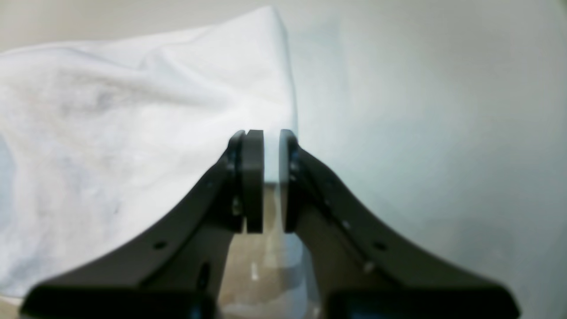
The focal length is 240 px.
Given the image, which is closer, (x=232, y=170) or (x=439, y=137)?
(x=232, y=170)

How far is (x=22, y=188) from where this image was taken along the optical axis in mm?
138

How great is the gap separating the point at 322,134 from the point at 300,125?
0.048ft

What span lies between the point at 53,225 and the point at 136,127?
0.074 m

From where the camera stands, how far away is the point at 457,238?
0.149 m

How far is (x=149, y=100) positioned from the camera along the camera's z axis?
13.9 centimetres

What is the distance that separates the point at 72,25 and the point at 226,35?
9.7 cm

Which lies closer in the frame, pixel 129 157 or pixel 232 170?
pixel 232 170

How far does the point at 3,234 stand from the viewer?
0.137m

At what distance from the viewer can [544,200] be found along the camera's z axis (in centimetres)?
14.8

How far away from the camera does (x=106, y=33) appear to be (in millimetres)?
145

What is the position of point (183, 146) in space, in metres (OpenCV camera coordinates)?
(-0.057, -0.008, 0.139)

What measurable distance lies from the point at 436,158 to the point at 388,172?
0.099ft

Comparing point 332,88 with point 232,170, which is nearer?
point 232,170

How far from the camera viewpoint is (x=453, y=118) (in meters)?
0.148

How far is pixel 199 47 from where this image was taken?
13.6 cm

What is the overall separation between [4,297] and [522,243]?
0.317m

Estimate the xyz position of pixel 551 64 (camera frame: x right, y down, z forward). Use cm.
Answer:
(16.5, -5.9, 14.7)

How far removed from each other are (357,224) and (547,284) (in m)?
0.182

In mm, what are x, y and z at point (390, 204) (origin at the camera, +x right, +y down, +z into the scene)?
(65, 27, 148)

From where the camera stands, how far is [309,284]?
14.2cm
